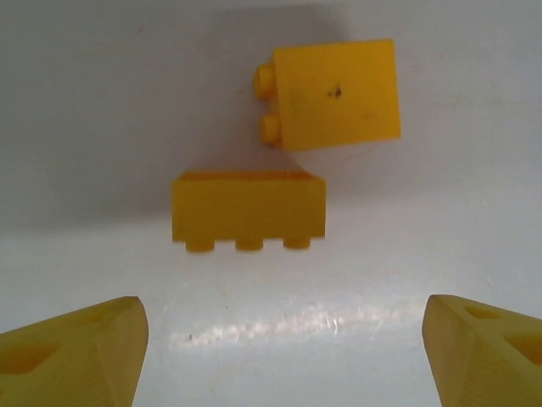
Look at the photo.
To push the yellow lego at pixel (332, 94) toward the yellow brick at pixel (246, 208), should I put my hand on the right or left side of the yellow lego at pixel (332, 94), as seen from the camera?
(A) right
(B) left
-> (A) right
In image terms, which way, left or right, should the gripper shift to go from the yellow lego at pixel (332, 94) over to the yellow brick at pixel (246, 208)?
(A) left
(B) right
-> (A) left
